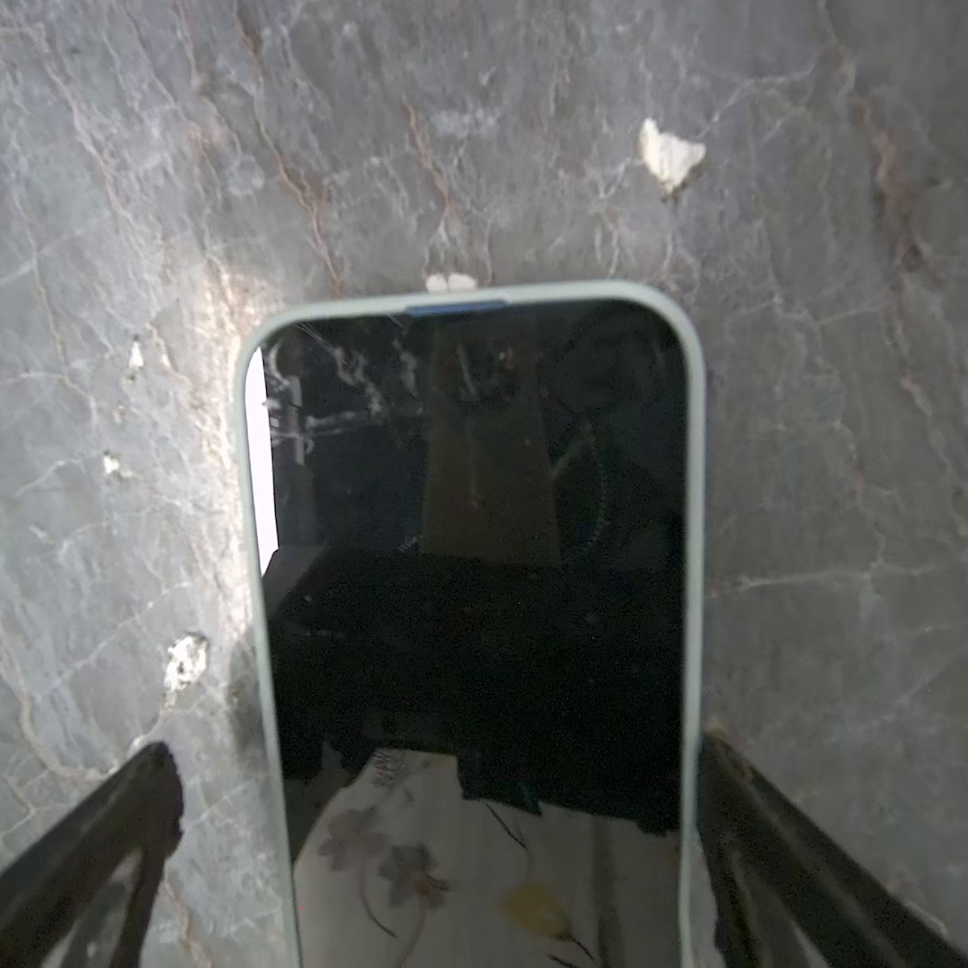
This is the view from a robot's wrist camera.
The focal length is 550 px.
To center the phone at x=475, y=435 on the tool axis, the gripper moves 1 cm right and 5 cm up.
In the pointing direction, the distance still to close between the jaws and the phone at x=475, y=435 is 2 cm.
